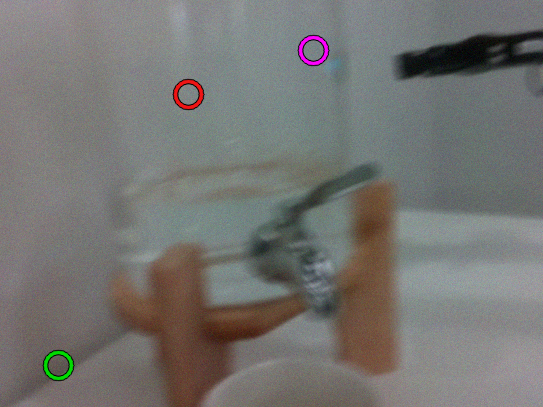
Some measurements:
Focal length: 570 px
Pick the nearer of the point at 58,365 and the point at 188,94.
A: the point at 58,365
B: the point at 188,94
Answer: B
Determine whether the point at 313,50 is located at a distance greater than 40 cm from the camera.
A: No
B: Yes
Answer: A
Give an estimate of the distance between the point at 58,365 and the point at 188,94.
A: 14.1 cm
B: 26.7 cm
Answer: B
